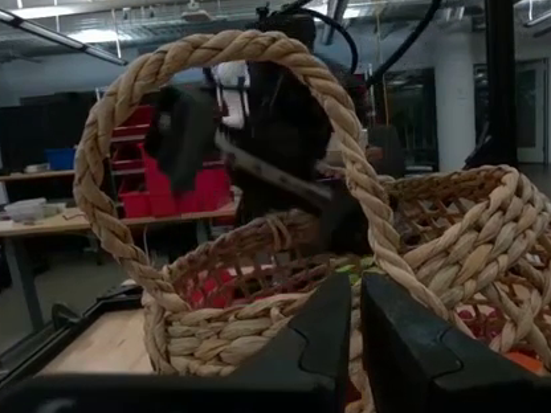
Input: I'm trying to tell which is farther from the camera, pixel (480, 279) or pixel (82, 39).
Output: Pixel (82, 39).
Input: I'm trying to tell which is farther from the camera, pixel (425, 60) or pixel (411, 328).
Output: Pixel (425, 60).
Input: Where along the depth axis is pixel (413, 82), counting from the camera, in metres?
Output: Roughly 4.71 metres.
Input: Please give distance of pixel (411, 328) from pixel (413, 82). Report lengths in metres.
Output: Roughly 5.09 metres.
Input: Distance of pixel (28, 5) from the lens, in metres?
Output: Roughly 4.47 metres.
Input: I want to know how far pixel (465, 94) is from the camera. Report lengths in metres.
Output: Roughly 4.71 metres.
